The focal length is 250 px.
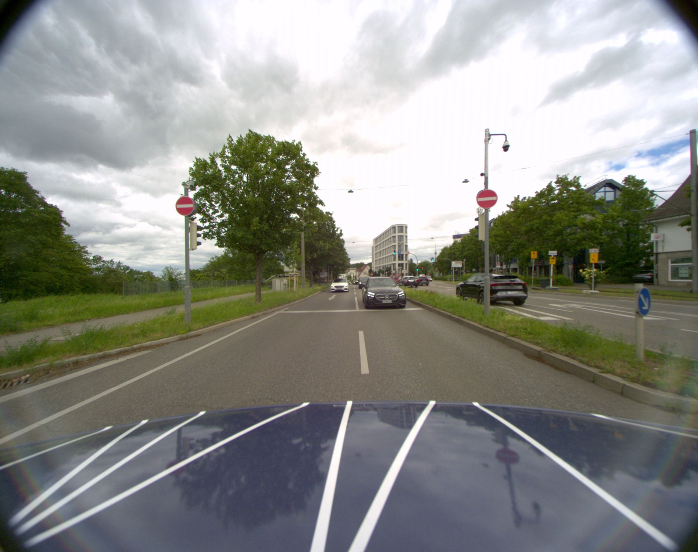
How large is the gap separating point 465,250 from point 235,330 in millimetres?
72149

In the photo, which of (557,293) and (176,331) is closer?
(176,331)

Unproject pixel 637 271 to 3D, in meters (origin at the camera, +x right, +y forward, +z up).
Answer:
(34.18, 29.23, 0.93)

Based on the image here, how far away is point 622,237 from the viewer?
29178 millimetres

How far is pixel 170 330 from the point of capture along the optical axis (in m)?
6.90

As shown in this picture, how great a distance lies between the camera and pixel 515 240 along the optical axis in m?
39.6

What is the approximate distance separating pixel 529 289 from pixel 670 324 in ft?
11.9

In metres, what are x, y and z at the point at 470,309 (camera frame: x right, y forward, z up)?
(4.21, 8.58, -1.07)

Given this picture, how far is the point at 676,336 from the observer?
599 cm

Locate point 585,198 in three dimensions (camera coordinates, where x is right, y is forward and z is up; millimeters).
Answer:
(27851, 29081, 9543)

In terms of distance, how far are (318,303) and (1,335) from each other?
1161 cm

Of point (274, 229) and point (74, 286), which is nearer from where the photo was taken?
point (274, 229)

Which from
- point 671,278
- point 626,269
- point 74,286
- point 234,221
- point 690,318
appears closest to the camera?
point 690,318

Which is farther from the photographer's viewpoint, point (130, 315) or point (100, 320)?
point (130, 315)

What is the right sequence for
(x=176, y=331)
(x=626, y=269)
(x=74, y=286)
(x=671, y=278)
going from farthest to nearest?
(x=74, y=286), (x=626, y=269), (x=671, y=278), (x=176, y=331)

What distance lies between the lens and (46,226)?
23.2 meters

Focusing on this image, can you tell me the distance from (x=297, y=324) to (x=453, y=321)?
5386mm

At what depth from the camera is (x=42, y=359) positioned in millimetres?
4715

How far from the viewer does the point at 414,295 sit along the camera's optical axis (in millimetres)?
15061

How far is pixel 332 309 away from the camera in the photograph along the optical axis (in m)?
12.6

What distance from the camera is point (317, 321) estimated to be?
9.30m

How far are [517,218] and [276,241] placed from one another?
3555 centimetres

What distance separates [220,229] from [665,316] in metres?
18.2
